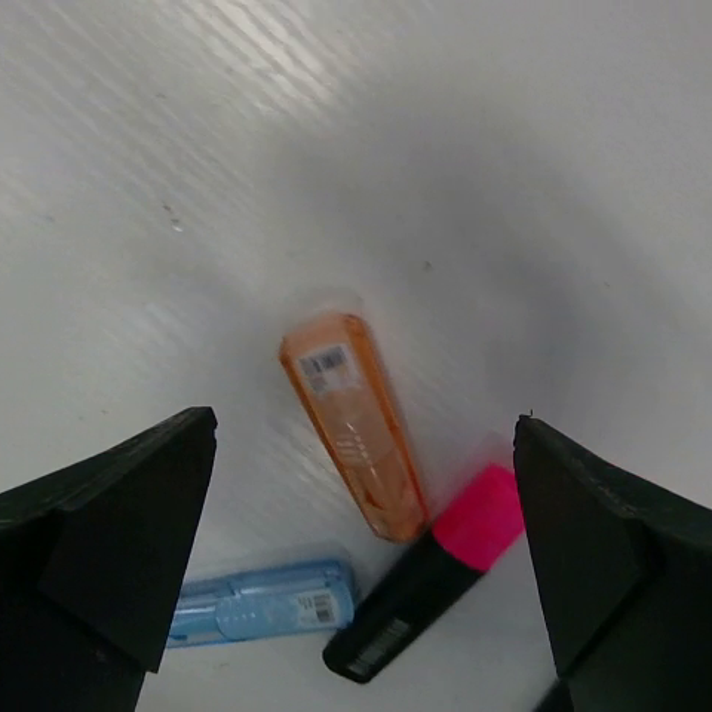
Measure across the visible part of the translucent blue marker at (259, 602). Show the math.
Real span ≈ 2.5 cm
Opposite edges: (256, 570), (264, 638)
Apparent span = √((264 - 256)² + (638 - 570)²) = 68 px
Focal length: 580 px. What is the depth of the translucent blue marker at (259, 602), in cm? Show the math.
Depth = focal length · real span / apparent span = 580 · 2.5 / 68 = 21.3 cm
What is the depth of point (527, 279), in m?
0.184
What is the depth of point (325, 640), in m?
0.231
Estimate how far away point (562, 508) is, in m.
0.107
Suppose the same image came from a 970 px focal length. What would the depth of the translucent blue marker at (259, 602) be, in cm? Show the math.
Depth = focal length · real span / apparent span = 970 · 2.5 / 68 = 35.7 cm
